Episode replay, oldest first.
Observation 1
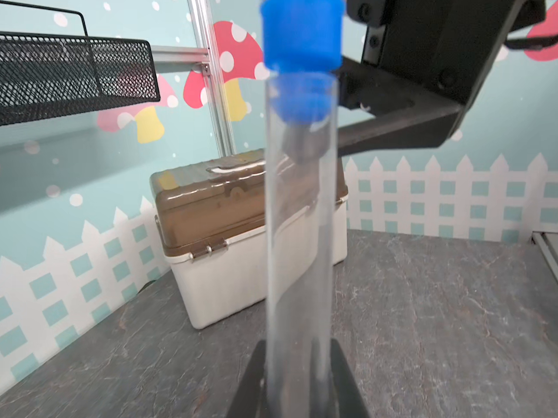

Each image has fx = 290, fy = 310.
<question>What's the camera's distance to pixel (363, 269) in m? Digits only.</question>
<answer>0.555</answer>
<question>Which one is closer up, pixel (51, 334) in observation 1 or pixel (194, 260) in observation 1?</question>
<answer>pixel (194, 260) in observation 1</answer>
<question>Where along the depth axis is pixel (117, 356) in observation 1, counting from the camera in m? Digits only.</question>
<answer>0.465</answer>
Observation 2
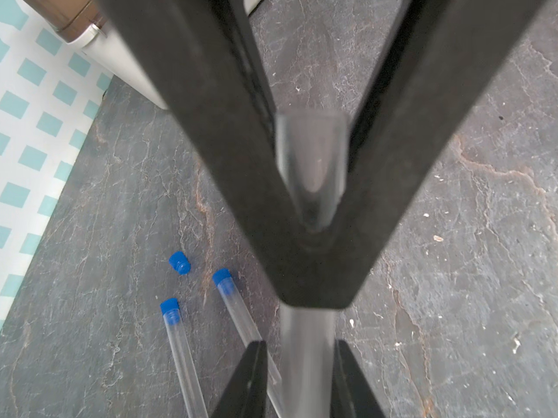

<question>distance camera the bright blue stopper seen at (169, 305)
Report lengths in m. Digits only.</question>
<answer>0.298</answer>
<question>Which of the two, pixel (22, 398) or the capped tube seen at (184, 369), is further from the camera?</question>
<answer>pixel (22, 398)</answer>
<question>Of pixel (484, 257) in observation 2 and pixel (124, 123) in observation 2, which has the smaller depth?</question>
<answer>pixel (484, 257) in observation 2</answer>
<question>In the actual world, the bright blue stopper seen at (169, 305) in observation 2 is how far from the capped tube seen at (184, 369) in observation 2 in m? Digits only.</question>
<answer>0.056</answer>
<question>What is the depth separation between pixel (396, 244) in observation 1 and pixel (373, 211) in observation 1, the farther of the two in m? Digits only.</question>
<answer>0.099</answer>
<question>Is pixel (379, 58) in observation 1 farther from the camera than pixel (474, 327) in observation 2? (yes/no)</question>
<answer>No</answer>
